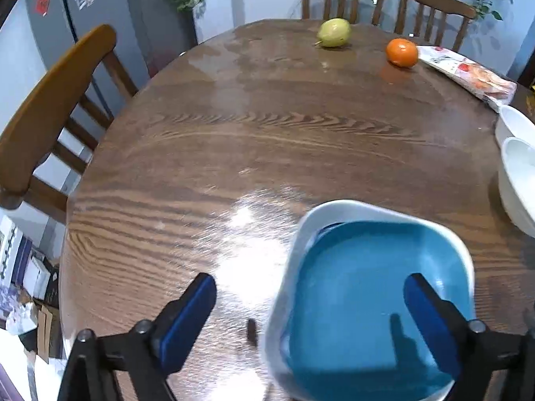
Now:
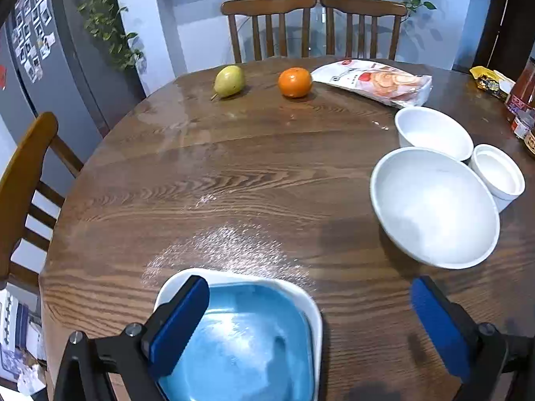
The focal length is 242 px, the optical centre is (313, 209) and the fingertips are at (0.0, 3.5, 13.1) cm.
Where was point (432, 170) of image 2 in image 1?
[526, 162]
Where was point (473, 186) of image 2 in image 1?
out of view
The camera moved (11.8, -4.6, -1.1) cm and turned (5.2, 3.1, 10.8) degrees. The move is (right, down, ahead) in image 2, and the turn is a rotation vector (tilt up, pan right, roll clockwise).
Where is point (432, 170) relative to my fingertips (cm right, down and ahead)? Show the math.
In image 1: (526, 162)
Lens distortion: too large to triangulate
Depth ~ 25.0 cm
Right of the camera ~ 13.6 cm
Down from the camera ~ -4.4 cm
From the fingertips = (right, down, depth) - fingertips = (13.6, -4.4, 25.0) - (0.0, 3.5, 13.1) = (13.6, -7.9, 11.9) cm
Between the fingers? no
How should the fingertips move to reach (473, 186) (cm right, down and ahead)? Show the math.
In image 1: out of view, so can't triangulate
Depth ~ 22.6 cm
Right of the camera ~ 17.8 cm
Down from the camera ~ -2.5 cm
From the fingertips = (right, down, depth) - fingertips = (17.8, -2.5, 22.6) - (0.0, 3.5, 13.1) = (17.8, -6.0, 9.5) cm
Between the fingers? no
